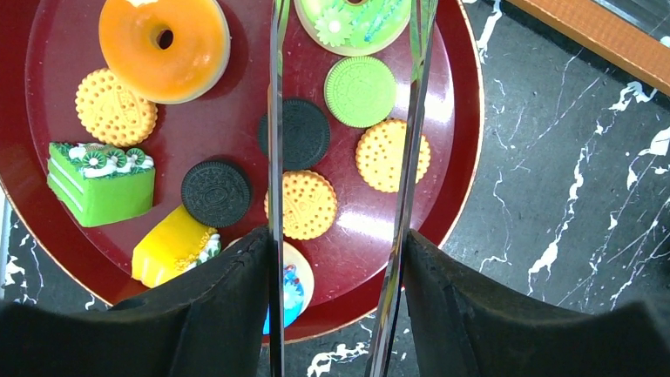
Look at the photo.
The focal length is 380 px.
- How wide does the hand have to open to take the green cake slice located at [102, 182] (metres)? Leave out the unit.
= 0.068
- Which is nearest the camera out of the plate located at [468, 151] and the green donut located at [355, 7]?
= green donut
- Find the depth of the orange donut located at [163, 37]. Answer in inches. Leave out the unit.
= 8.6
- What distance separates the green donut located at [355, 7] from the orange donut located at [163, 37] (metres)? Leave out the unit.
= 0.114
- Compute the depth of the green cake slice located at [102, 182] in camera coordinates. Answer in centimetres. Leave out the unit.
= 21.2
